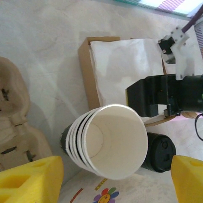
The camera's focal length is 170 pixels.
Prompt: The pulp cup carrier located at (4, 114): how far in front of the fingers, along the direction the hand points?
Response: 145 mm.

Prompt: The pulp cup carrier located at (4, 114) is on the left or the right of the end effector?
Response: Left.

